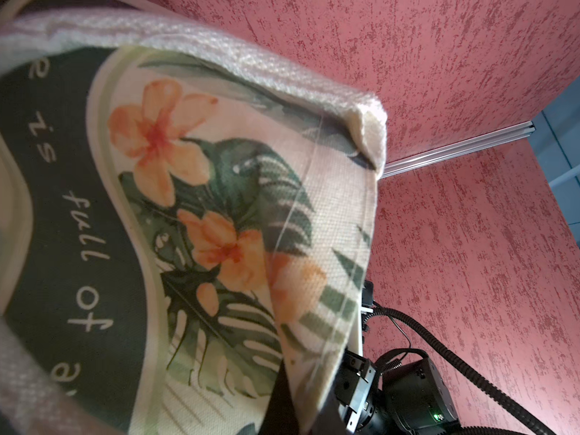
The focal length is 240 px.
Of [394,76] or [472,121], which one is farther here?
[472,121]

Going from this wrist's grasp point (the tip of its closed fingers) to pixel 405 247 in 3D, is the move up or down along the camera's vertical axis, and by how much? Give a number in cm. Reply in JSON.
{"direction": "down", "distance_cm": 4.8}

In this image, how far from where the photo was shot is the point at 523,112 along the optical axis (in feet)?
2.30

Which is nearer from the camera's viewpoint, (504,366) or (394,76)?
(394,76)

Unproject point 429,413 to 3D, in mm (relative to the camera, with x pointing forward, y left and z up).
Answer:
(254, -149, -195)

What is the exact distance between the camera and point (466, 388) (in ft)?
2.34

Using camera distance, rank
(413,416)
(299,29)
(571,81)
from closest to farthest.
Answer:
1. (413,416)
2. (299,29)
3. (571,81)

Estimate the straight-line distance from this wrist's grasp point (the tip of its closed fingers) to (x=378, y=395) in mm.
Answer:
256

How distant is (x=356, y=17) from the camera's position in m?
0.36

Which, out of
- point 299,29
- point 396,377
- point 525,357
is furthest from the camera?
point 525,357

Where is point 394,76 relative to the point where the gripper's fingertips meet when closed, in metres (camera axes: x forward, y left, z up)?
(0.385, -0.208, 0.317)

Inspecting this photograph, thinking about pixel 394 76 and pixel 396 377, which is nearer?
pixel 396 377

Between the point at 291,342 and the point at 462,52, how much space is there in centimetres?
59.7

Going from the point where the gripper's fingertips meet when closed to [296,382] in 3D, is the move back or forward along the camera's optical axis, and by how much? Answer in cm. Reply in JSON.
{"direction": "back", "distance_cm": 2.4}

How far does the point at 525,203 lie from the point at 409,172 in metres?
0.37

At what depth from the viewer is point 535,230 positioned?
0.74 meters

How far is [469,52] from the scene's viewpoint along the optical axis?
0.45 meters

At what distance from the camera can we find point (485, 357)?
28.16 inches

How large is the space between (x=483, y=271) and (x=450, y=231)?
14.8 cm

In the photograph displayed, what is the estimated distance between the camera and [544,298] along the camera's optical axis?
0.70 metres

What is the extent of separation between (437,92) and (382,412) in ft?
1.96

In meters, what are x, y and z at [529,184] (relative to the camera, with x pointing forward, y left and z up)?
(0.767, -0.793, 0.103)

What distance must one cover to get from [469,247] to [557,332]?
12.05 inches

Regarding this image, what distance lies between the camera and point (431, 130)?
71.1 centimetres

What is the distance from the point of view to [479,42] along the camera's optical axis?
0.43 metres

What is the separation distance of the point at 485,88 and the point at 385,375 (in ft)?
2.12

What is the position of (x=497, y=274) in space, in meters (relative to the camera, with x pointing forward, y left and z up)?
(0.747, -0.663, -0.170)
